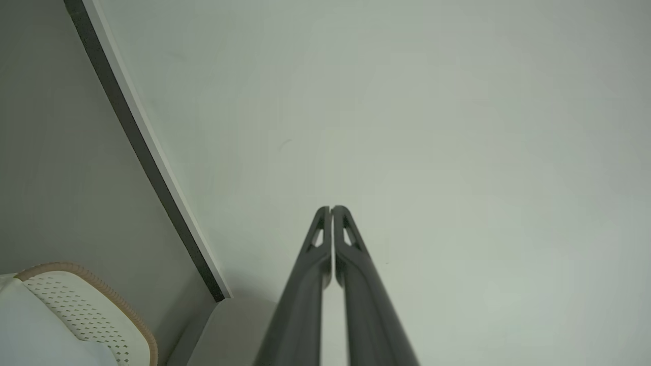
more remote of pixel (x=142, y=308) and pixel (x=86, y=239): Pixel (x=142, y=308)
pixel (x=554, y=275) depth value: 72.5 cm
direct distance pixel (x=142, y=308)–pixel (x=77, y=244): 22.1 cm
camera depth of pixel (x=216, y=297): 85.1 cm
